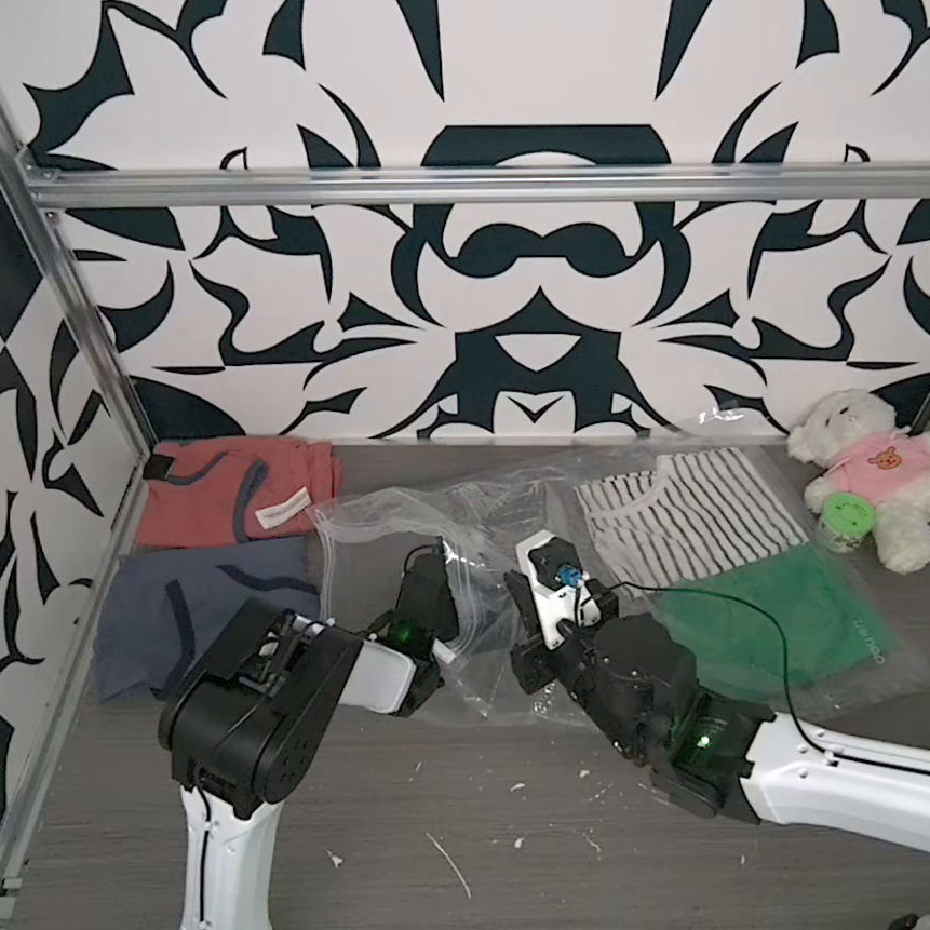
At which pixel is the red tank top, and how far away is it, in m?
(198, 493), 1.128 m
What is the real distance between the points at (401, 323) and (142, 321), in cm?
34.5
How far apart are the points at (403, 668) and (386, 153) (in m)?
0.581
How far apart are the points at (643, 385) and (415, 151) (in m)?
0.456
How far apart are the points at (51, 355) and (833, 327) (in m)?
1.022
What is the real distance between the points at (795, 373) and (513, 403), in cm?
40.4
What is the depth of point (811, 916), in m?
0.824
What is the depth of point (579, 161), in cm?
93.3
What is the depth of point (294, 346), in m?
1.127
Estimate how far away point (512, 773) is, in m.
0.900
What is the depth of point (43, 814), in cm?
89.6
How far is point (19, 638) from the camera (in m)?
0.957
